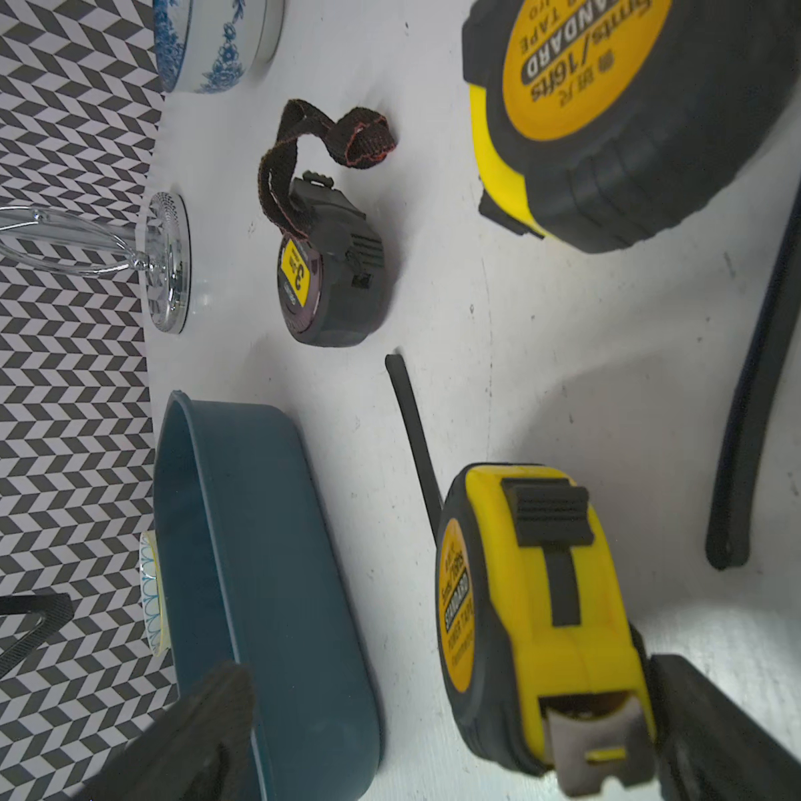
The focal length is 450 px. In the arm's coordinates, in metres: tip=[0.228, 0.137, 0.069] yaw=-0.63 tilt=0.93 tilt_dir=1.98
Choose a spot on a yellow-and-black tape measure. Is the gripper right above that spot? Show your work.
Yellow-and-black tape measure: pixel (542, 625)
Where the gripper would land: (583, 597)
Gap right in the picture ≈ 0.021 m (measured in the arm's xy plane; from this camera angle, the point appears left of the landing spot)
Gap up in the picture ≈ 0.017 m (measured in the arm's xy plane; from this camera angle, the point appears below the landing spot)
Picture right, in the arm's axes = (cos(yaw), sin(yaw)) = (cos(-0.63), sin(-0.63)) = (0.808, -0.589)
Picture up, in the arm's axes = (-sin(yaw), cos(yaw)) = (0.589, 0.808)
Move = gap right × picture right + gap up × picture up = 0.021 × (0.808, -0.589) + 0.017 × (0.589, 0.808) = (0.027, 0.001) m
Goal = tip + move = (0.228, 0.137) + (0.027, 0.001) = (0.255, 0.138) m
Length of the move = √(0.027² + 0.001²) = 0.027 m
Lined up (within 0.02 m)? 0.027 ≥ 0.02, so no
